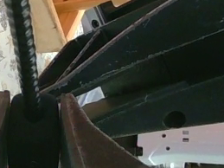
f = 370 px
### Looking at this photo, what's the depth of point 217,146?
52.3cm

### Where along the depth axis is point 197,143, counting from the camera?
53.2cm

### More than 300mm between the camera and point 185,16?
no

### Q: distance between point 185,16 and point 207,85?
3.0cm

